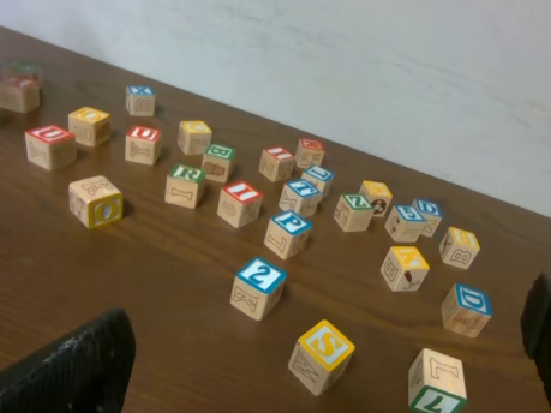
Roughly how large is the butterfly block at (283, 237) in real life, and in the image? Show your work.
True size ~ 4.1 cm
Edge pixels: (275, 252), (298, 215)
Apparent size = sqrt((298 - 275)**2 + (252 - 215)**2) = 44 px
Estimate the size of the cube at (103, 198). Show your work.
True size ~ 4.4 cm
Edge pixels: (70, 208), (122, 194)
Apparent size = sqrt((122 - 70)**2 + (208 - 194)**2) = 54 px
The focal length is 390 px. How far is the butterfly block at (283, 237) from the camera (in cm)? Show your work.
Depth = focal length * true size / apparent size = 390 * 4.1 / 44 = 36.3 cm
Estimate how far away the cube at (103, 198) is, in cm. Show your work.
Depth = focal length * true size / apparent size = 390 * 4.4 / 54 = 31.8 cm
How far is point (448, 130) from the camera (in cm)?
57.8
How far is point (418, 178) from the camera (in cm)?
60.1
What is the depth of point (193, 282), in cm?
31.0
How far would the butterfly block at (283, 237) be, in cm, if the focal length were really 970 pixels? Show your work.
Depth = focal length * true size / apparent size = 970 * 4.1 / 44 = 90.4 cm
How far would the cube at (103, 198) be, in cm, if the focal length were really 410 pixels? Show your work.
Depth = focal length * true size / apparent size = 410 * 4.4 / 54 = 33.4 cm
